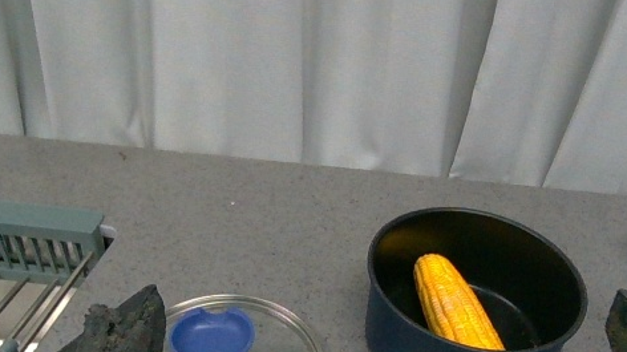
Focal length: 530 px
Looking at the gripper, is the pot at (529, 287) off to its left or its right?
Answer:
right
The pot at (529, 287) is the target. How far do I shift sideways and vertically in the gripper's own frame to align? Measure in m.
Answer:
right: 0.167 meters / down: 0.233 meters
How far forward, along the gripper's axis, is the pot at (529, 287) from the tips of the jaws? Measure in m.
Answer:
0.299 meters
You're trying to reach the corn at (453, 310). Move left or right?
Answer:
right
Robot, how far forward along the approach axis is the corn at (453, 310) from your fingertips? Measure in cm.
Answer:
24.2 centimeters
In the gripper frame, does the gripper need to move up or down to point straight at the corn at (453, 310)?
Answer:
down
